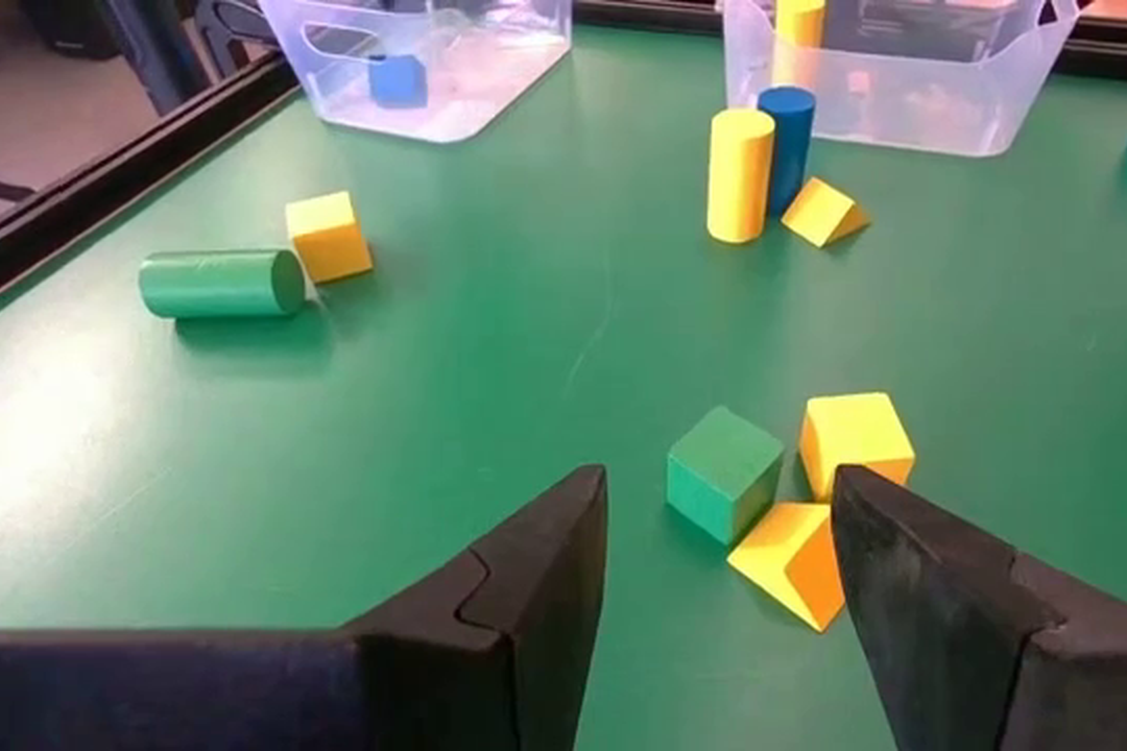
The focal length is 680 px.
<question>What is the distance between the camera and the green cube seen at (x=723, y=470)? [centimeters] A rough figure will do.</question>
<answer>It's 22 cm away.</answer>
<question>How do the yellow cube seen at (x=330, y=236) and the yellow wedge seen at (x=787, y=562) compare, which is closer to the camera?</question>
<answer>The yellow wedge, by the look of it.</answer>
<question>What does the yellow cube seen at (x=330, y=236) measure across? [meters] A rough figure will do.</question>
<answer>Maybe 0.03 m.</answer>
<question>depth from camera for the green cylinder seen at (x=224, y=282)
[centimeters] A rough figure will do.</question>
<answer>The camera is 31 cm from the green cylinder seen at (x=224, y=282).</answer>
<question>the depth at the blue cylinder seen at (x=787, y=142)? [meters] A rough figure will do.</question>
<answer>I'd say 0.34 m.</answer>
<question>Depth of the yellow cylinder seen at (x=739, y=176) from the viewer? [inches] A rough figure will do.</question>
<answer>13 in, roughly.</answer>
